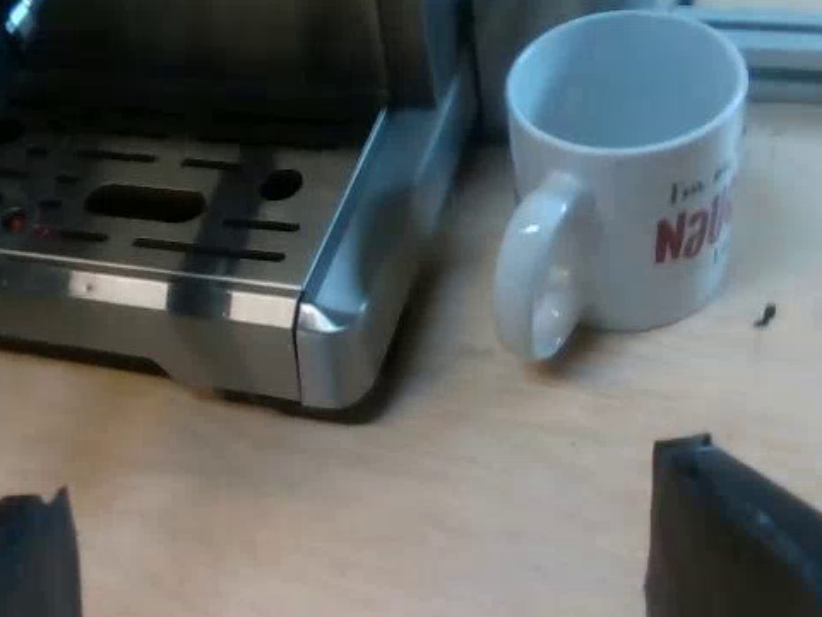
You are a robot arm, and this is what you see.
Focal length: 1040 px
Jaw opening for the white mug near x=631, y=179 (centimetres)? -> 7.6 centimetres
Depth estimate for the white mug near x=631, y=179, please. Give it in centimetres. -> 35.1 centimetres
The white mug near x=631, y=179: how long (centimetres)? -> 12.0 centimetres
